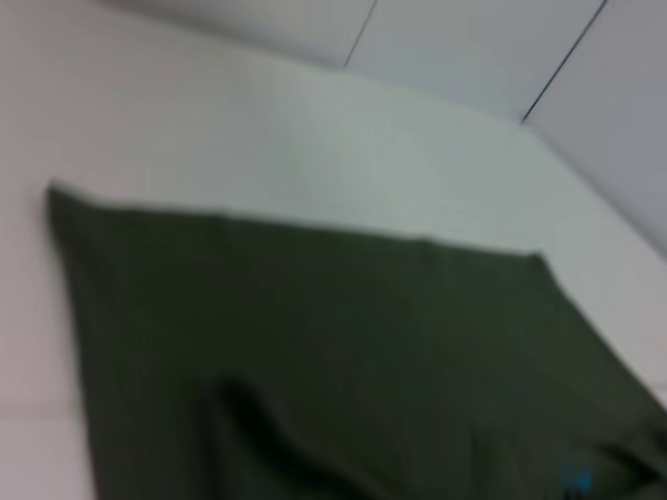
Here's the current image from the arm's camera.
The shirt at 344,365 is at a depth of 42.1 centimeters.
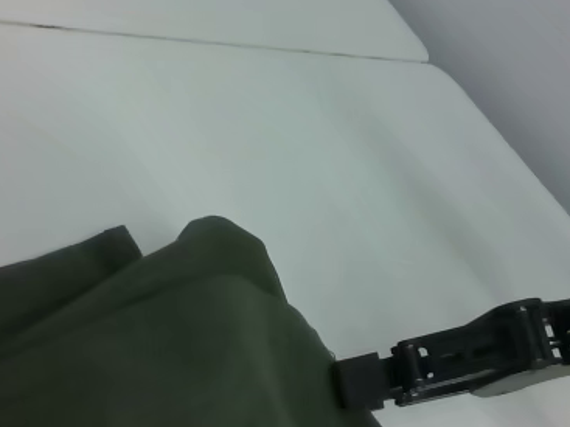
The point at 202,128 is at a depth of 52.2 centimeters.
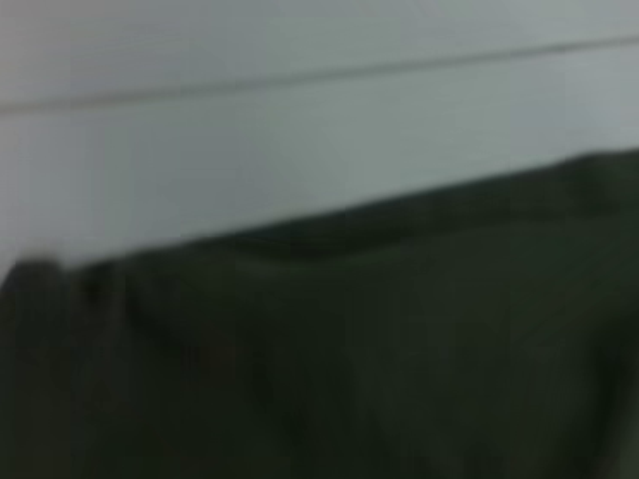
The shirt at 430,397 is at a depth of 36.0 centimeters.
